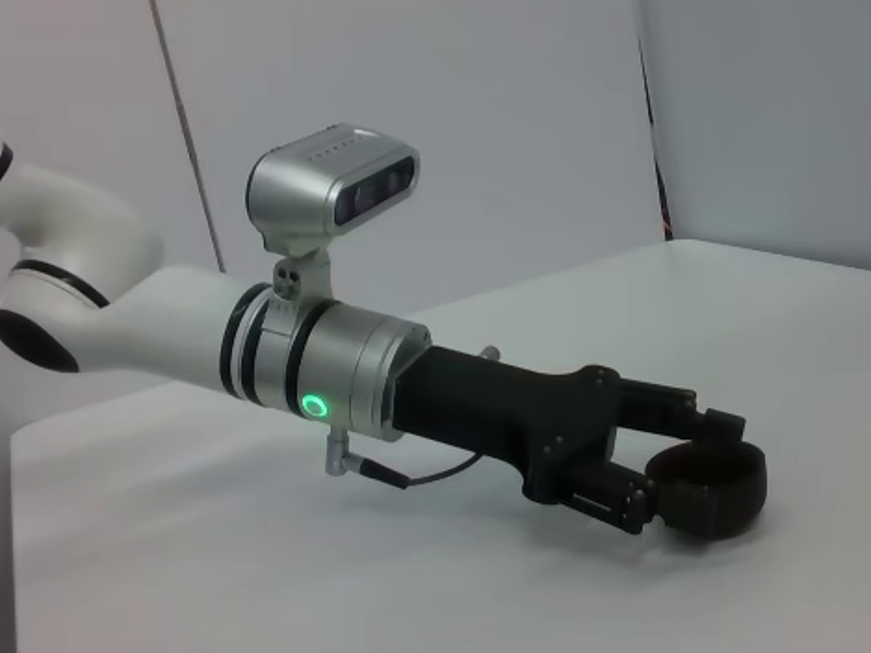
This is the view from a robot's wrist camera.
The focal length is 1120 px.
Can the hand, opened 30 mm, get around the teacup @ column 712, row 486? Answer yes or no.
No
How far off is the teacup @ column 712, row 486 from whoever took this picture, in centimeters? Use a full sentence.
The camera is separated from the teacup @ column 712, row 486 by 47.1 cm.
